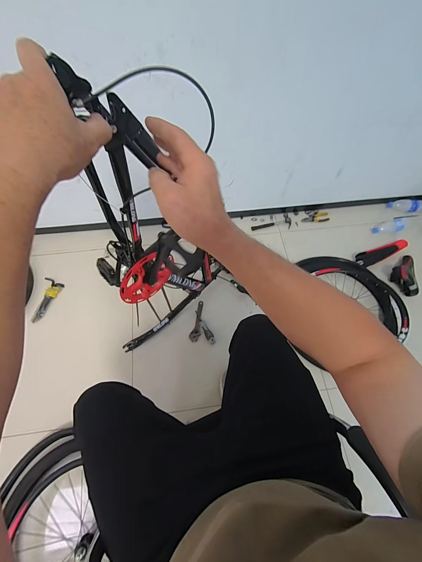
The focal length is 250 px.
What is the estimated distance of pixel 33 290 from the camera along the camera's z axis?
3.802ft

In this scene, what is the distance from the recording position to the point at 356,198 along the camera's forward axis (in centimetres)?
136.2

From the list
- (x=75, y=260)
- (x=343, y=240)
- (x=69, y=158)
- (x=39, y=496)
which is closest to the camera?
(x=69, y=158)

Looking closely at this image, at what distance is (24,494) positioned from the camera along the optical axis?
2.828ft

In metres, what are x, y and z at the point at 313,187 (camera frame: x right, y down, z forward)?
(0.529, -0.483, 1.274)

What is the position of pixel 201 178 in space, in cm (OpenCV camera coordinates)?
(-1.0, -10.4, 25.1)

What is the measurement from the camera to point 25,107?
212 millimetres

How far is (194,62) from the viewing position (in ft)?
2.548

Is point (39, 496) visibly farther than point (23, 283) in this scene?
Yes

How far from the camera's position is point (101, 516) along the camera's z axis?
44.2 cm

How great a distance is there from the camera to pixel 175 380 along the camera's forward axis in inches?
41.46

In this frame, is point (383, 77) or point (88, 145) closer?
point (88, 145)

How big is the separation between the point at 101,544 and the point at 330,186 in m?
1.494

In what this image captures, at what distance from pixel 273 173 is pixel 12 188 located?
3.879 feet

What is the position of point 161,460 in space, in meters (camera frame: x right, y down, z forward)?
(-0.096, 0.348, 0.475)

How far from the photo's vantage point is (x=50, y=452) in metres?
0.943

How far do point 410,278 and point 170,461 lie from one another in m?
1.207

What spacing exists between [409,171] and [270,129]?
2.525 ft

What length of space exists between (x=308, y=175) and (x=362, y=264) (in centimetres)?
52.3

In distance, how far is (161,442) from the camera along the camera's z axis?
0.496m

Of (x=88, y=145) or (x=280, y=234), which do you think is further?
(x=280, y=234)

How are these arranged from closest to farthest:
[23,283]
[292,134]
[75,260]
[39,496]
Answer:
[23,283], [39,496], [292,134], [75,260]

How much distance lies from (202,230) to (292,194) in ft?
3.887
